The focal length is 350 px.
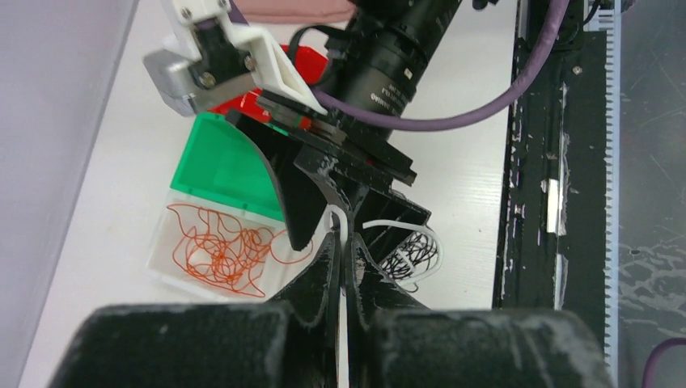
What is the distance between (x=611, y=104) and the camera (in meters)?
0.45

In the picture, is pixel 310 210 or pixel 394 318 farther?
pixel 310 210

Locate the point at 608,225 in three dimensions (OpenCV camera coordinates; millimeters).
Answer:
(319, 38, 424)

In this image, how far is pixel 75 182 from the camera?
0.63m

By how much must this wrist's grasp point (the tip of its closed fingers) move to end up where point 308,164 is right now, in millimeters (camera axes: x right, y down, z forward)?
(-16, -33, 13)

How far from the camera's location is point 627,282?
407mm

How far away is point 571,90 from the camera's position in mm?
467

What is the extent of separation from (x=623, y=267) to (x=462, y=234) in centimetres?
18.7

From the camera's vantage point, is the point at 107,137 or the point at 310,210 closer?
the point at 310,210

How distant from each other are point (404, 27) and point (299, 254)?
37.4 centimetres

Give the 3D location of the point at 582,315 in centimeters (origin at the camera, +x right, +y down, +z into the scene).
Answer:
(27.6, 14.3, 40.9)

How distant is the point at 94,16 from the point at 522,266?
0.83m

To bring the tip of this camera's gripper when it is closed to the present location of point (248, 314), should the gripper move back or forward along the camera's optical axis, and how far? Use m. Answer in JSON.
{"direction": "back", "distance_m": 0.116}

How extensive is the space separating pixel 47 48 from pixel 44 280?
391mm

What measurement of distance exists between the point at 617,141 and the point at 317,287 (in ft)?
1.66

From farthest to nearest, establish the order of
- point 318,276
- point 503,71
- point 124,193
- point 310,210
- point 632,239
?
point 124,193, point 503,71, point 632,239, point 310,210, point 318,276

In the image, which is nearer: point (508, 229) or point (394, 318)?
point (394, 318)

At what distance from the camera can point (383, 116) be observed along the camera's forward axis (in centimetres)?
18.8

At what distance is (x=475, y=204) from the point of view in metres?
0.47

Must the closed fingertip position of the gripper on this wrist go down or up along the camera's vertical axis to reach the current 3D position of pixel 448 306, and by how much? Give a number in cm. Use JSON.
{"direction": "down", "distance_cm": 12.5}

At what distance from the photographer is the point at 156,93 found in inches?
24.86

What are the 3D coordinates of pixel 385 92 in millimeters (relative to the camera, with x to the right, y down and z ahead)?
(21, -58, 197)

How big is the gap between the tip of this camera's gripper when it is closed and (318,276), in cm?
5.5

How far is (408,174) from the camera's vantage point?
0.732ft

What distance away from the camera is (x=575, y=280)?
0.42 metres

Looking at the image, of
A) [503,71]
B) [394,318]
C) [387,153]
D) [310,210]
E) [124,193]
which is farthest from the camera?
[124,193]

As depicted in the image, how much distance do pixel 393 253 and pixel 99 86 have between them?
704mm
